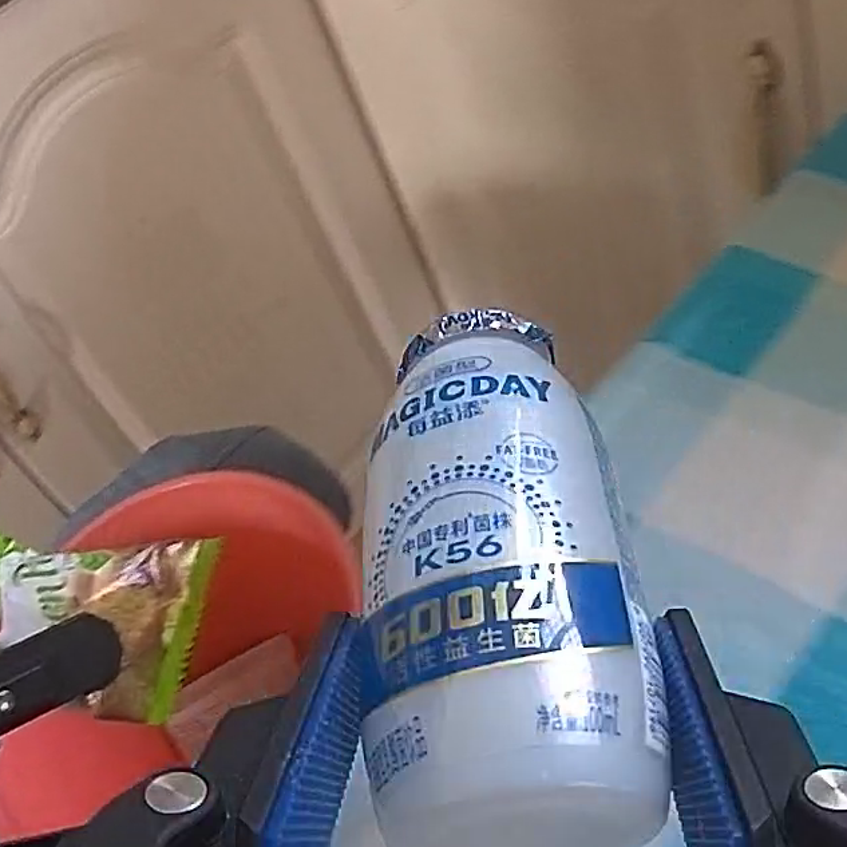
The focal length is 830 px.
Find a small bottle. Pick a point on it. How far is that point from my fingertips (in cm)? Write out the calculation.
Where the fingertips would meet: at (525, 655), depth ≈ 12.9 cm
Small bottle: at (515, 727), depth ≈ 9.1 cm
Forward = object depth − fingertip depth = 9.1 − 12.9 = -3.8 cm
Right of the fingertips ≈ -0.1 cm
Down from the fingertips ≈ -0.2 cm
Straight-line distance = √(forward² + right² + down²) = √((-3.8)² + (-0.1)² + (-0.2)²) = 3.8 cm
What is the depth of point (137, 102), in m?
0.531
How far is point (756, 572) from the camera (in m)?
0.193
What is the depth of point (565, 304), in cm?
69.3
